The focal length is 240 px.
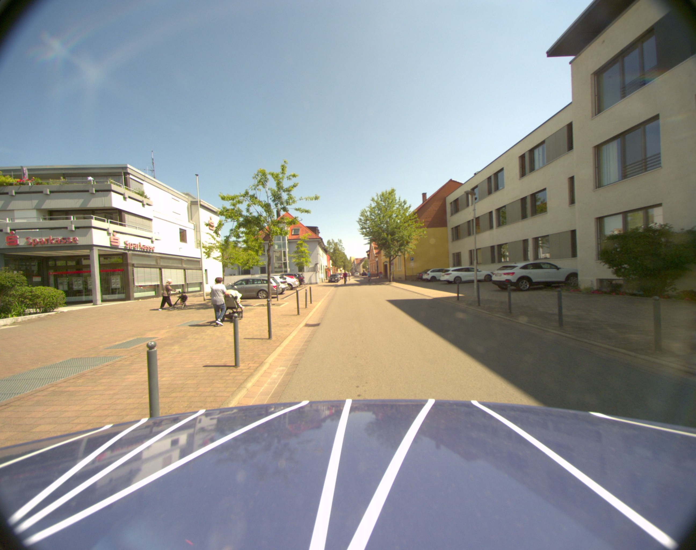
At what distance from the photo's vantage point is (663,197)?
8.79 metres

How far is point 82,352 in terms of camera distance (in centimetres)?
569

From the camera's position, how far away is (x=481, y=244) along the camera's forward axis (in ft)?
82.4

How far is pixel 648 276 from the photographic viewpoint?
26.5 feet

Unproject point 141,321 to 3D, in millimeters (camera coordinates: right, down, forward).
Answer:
(-8175, 1733, 9598)

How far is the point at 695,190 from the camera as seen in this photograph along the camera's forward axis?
7.99 metres

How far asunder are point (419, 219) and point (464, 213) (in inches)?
236

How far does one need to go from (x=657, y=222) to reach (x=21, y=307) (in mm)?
26668

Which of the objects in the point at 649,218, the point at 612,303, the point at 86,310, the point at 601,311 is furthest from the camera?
the point at 86,310

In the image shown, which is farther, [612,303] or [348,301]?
[348,301]

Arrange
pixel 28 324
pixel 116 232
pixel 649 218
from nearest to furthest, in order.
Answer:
pixel 649 218 → pixel 28 324 → pixel 116 232

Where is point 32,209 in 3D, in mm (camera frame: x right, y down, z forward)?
(-19927, -4300, 15348)

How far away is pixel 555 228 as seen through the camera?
16.3m

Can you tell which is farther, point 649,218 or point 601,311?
point 649,218

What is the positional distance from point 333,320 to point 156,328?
19.6 ft

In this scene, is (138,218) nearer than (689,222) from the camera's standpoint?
No

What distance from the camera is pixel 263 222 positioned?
38.8ft

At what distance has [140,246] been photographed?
17.1 meters

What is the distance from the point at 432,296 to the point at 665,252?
8616 millimetres

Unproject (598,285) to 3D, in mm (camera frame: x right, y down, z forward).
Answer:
(11522, 358, 11290)

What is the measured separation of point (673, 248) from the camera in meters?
7.63

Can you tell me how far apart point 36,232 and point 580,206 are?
102 feet

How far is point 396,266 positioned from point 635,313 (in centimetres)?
3180
